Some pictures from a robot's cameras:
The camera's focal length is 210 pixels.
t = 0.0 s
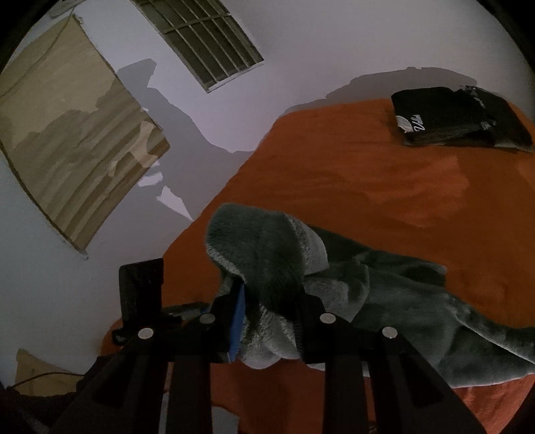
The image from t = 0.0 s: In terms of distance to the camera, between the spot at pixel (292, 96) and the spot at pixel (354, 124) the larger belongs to the spot at pixel (292, 96).
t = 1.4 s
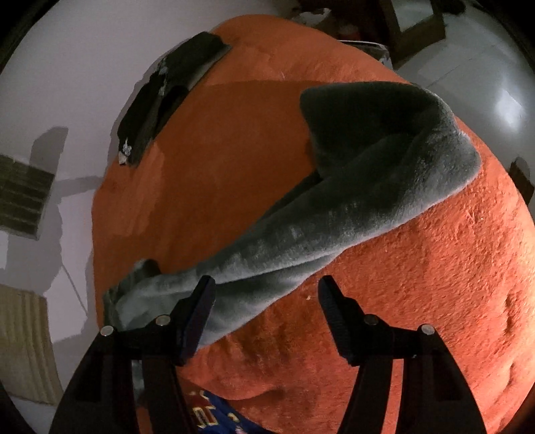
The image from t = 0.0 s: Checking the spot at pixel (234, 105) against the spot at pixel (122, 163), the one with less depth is the spot at pixel (122, 163).
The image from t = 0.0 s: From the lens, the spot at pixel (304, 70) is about 101.5 cm away.
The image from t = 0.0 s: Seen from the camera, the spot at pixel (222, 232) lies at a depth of 12.4 cm.
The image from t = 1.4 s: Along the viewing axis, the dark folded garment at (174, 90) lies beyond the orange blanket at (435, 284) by 36.9 cm.
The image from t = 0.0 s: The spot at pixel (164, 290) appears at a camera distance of 67.1 cm.
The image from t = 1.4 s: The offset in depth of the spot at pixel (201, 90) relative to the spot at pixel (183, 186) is 7.5 cm.
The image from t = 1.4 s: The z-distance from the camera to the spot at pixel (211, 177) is 30.5 cm.
